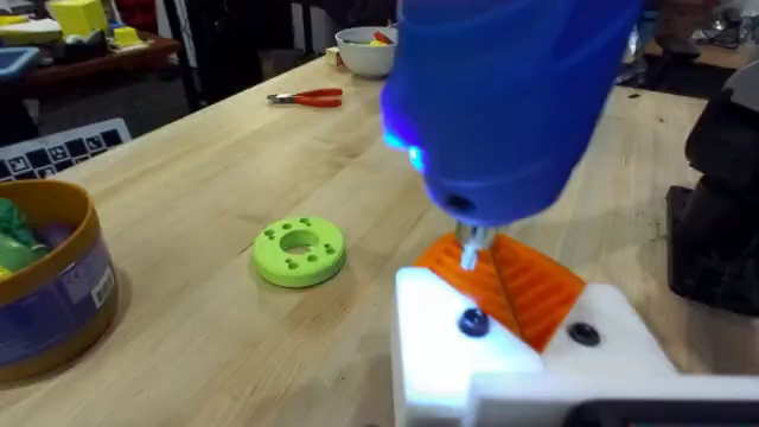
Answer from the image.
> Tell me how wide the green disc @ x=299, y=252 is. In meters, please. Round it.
It measures about 0.09 m.
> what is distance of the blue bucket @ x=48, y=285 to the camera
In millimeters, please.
I'd estimate 288 mm.
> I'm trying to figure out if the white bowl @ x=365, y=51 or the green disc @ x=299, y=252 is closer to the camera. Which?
the green disc
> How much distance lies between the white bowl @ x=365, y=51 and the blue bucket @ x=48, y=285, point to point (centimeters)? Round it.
Straight line: 66 cm.
